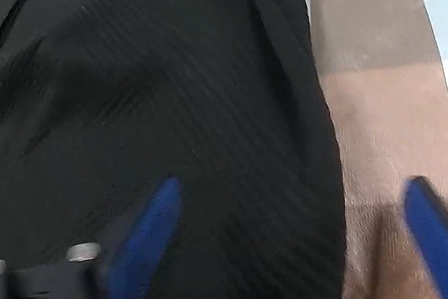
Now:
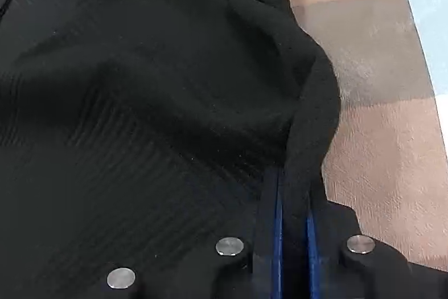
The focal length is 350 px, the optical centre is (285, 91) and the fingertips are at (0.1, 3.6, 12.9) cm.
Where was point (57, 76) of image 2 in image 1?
[81, 54]
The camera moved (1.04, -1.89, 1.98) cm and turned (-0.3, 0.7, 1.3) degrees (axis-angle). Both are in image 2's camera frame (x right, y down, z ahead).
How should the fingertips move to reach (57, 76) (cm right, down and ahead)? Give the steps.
Same point in image 1: (81, 54)
Lens distortion: too large to triangulate
Estimated depth ≈ 16.8 cm
Right of the camera ≈ -12.9 cm
Down from the camera ≈ -0.8 cm
Offset = (right, down, depth) - fingertips = (-12.9, -0.8, 16.8) - (0.1, 3.6, 12.9) = (-13.0, -4.4, 3.9) cm
If I closed now, would that point be between the fingertips? no
